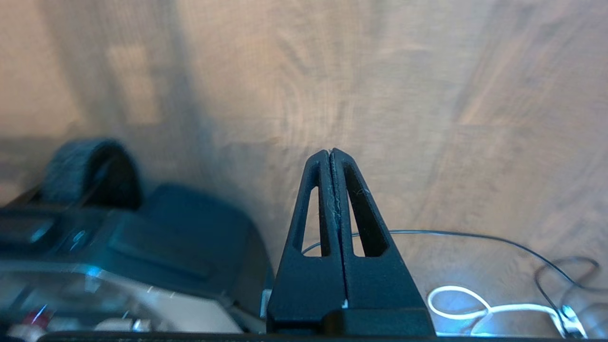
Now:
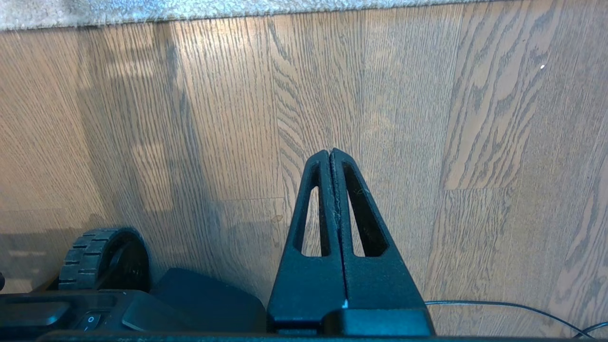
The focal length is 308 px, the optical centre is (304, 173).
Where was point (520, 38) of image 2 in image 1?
out of view
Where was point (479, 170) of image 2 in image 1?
[499, 106]
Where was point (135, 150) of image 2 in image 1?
[111, 52]
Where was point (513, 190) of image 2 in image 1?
[528, 130]
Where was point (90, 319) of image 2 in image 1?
[78, 236]
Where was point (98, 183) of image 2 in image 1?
[72, 88]
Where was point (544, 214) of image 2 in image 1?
[552, 157]
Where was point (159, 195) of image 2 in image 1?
[145, 107]
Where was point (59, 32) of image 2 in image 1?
out of view
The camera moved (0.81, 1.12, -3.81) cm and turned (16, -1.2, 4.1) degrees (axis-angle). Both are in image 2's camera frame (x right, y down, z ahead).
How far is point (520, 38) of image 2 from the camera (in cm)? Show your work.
In image 1: out of view, so can't triangulate
Depth ≈ 39.5 cm
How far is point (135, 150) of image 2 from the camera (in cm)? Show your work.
In image 1: (111, 52)
Lens distortion: small
Without the rotation = (111, 52) rotated by (-16, 1.2, -4.1) degrees = (126, 157)
Parallax in x = 126 - 135 = -9 px, too small to triangulate
Depth ≈ 46.7 cm
